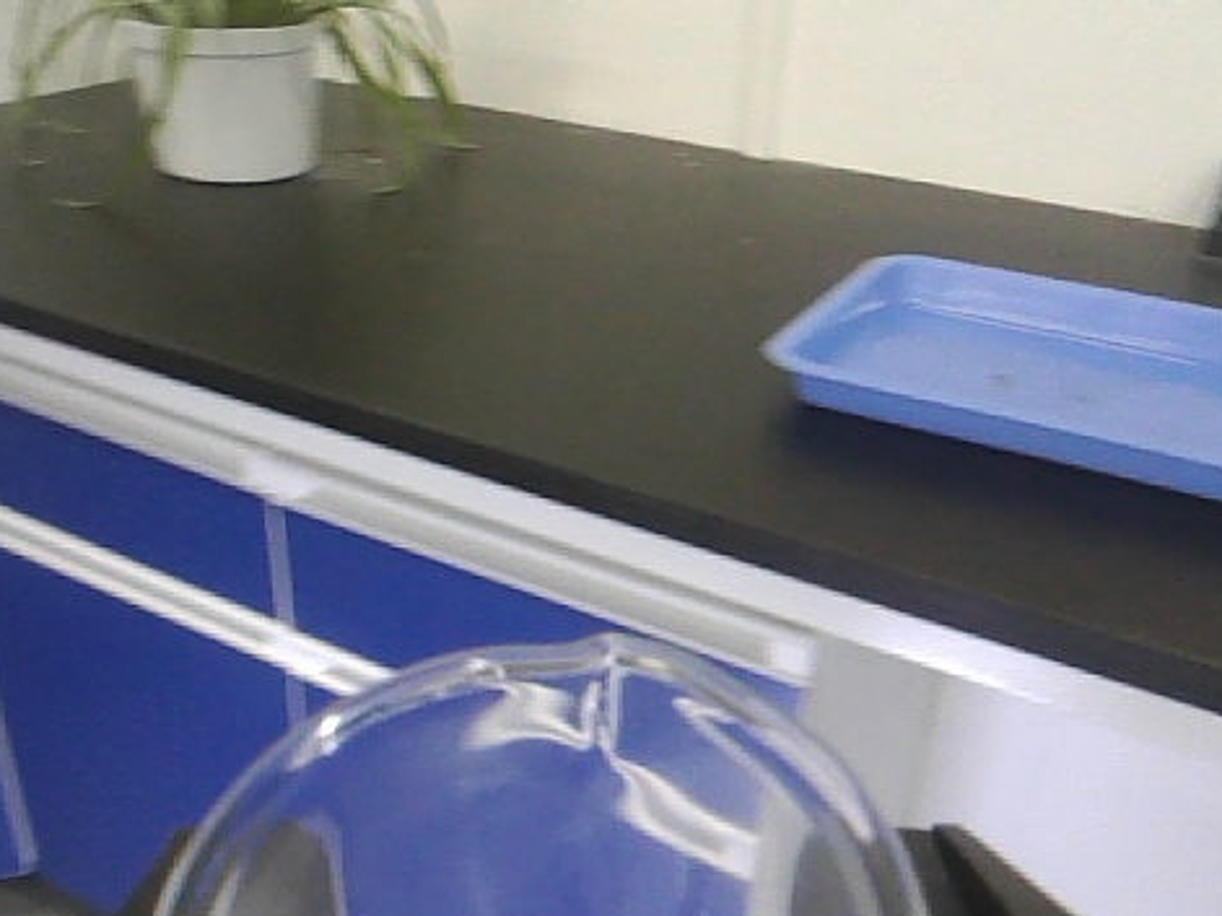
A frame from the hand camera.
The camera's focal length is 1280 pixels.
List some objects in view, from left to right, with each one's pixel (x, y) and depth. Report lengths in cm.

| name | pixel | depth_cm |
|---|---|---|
| green potted plant | [227, 89] | 109.3 |
| white plant pot | [245, 102] | 110.6 |

